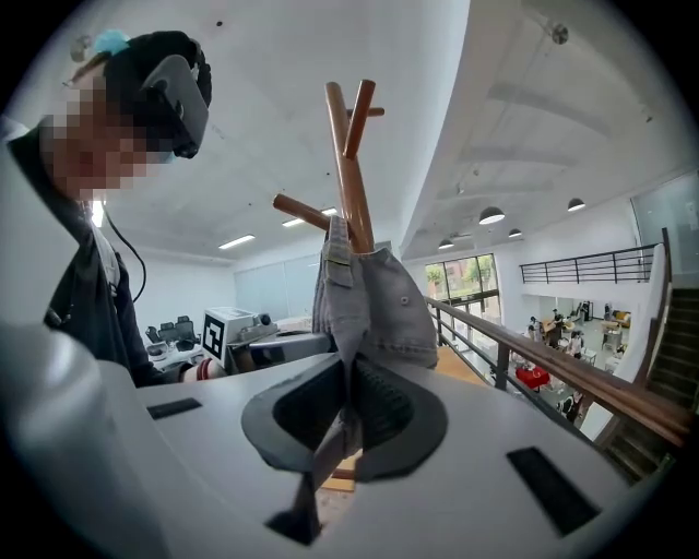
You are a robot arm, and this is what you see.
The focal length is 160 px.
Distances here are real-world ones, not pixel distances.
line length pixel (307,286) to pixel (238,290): 8.3 ft.
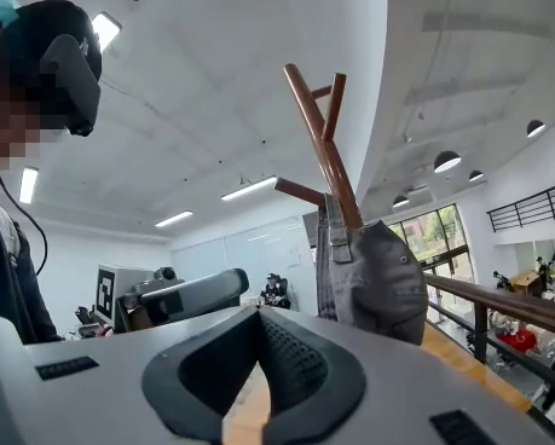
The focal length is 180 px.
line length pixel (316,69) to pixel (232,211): 12.5 ft.
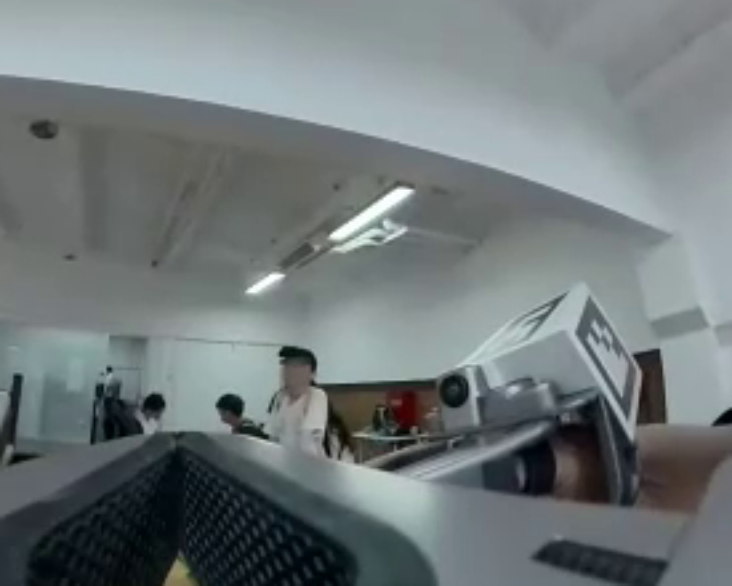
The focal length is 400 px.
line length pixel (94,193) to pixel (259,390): 13.9 ft.
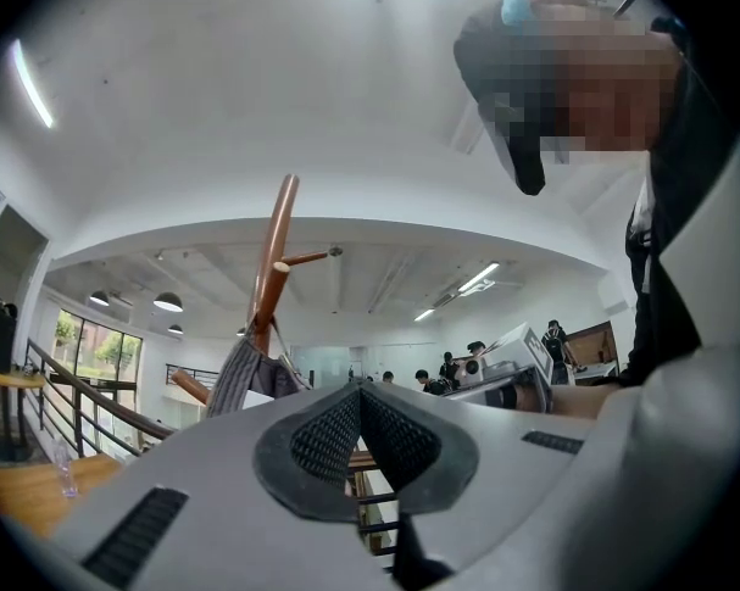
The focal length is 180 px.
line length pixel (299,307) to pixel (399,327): 11.5 ft.
